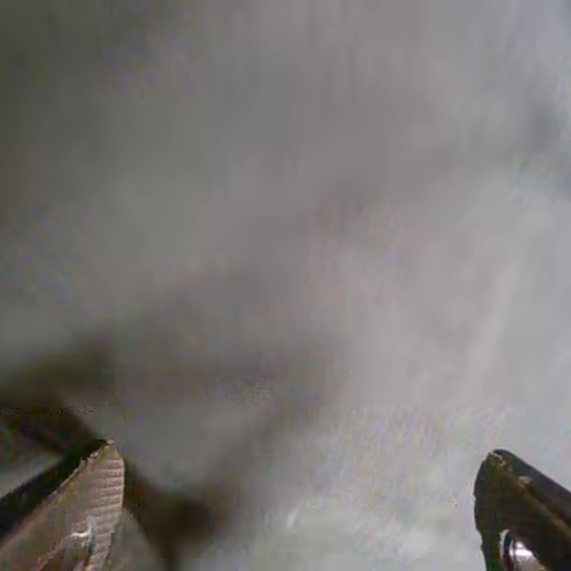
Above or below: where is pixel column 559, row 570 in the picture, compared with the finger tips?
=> In the picture, pixel column 559, row 570 is below the finger tips.
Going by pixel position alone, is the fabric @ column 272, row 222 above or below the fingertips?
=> In the image, the fabric @ column 272, row 222 is above the fingertips.
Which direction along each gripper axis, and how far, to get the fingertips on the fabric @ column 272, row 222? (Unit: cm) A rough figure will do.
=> Go 1 centimeter left, 3 centimeters up and 5 centimeters forward.
